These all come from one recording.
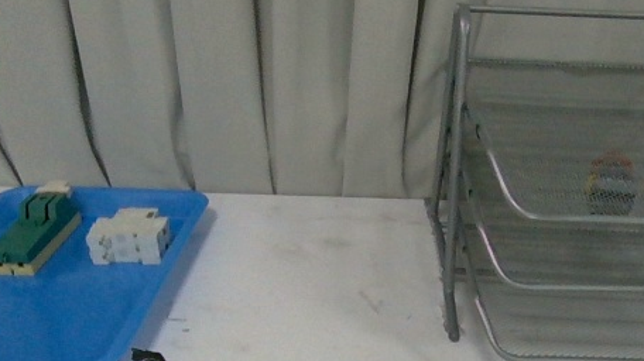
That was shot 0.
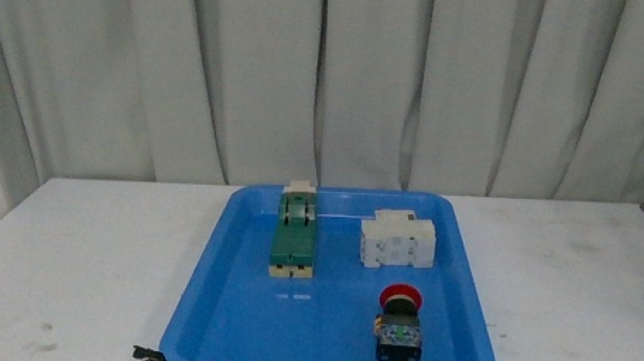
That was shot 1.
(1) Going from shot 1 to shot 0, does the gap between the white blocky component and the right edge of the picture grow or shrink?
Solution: Grow.
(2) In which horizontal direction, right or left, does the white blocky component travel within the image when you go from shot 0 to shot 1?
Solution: Right.
